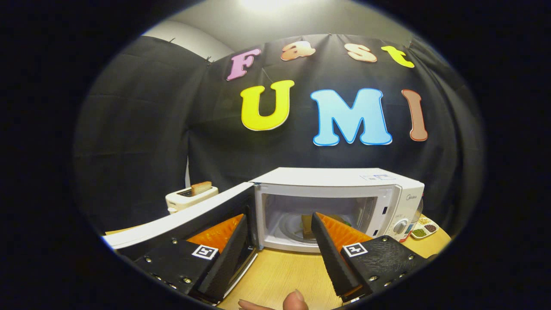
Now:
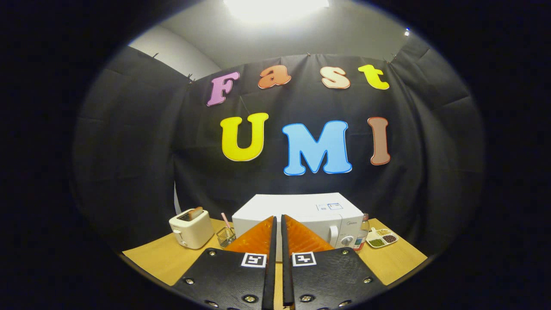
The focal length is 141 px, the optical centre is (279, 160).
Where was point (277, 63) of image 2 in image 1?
[298, 40]
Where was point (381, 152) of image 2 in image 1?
[418, 126]
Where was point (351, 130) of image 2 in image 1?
[387, 99]
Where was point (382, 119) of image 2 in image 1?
[415, 93]
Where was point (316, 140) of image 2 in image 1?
[350, 106]
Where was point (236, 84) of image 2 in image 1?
[257, 59]
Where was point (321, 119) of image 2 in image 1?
[352, 87]
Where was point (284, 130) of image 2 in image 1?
[312, 96]
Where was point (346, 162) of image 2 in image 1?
[385, 132]
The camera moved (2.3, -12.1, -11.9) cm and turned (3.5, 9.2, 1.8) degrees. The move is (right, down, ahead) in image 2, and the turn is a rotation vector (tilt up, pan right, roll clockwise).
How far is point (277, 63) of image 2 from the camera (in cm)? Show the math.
Match in image 1: (298, 40)
Lens distortion: too large to triangulate
Depth by eye ≈ 82.9 cm
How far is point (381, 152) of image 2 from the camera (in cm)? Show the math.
Match in image 1: (418, 126)
Lens distortion: too large to triangulate
Depth by eye ≈ 61.7 cm
